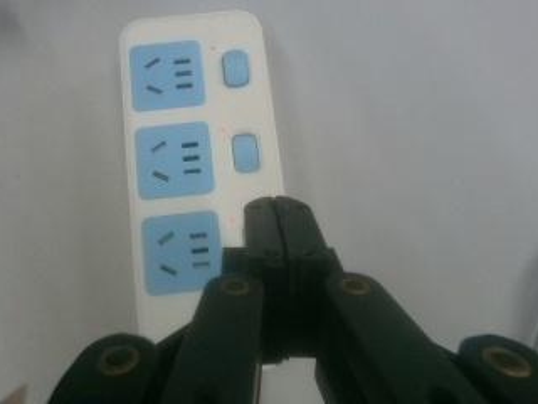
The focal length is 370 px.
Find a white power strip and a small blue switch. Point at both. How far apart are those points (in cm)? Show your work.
White power strip: at (204, 165), depth ≈ 16.8 cm
Small blue switch: at (236, 68), depth ≈ 17.6 cm
Offset in the image plane ≈ 5.0 cm
Depth offset = 17.6 − 16.8 = 0.8 cm
Total distance = √(offset in the image plane² + depth offset²) = √(5.0² + 0.8²) = 5.1 cm
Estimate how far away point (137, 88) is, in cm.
17.3
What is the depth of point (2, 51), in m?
0.205
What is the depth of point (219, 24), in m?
0.180
